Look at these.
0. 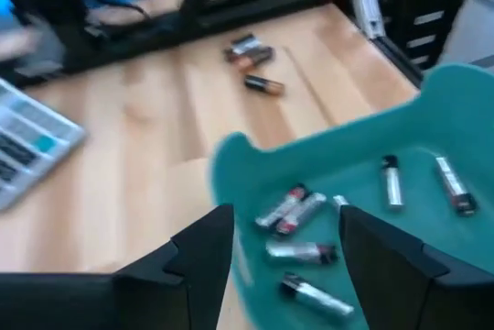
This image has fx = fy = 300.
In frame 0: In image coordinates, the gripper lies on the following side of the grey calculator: right.
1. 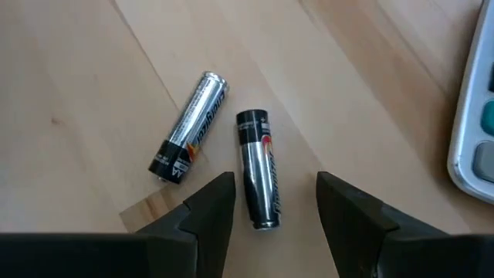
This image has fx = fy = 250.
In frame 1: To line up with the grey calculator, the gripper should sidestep right.
